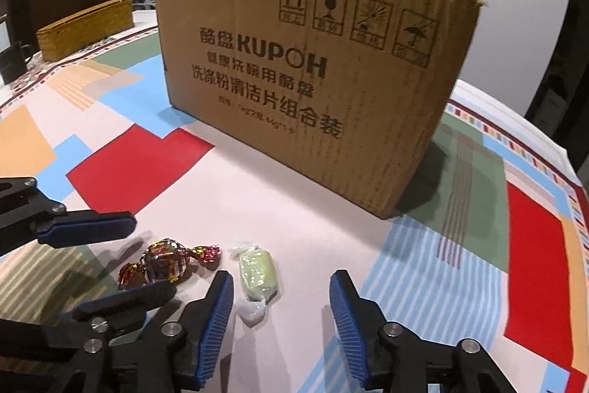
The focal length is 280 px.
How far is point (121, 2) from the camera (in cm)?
47.8
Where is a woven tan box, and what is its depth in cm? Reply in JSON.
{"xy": [85, 27], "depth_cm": 43.4}
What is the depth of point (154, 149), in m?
0.21
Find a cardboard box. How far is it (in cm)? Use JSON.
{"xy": [327, 61], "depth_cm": 12.5}
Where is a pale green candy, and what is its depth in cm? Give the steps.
Pixel: (258, 273)
Endpoints: (242, 278), (276, 272)
Size in pixels = √((276 - 242)² + (278 - 272)²) = 35 px
True size ≈ 1.8 cm
Depth = focal length · true size / size in pixels = 280 · 1.8 / 35 = 14.4 cm
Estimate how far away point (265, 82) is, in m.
0.16
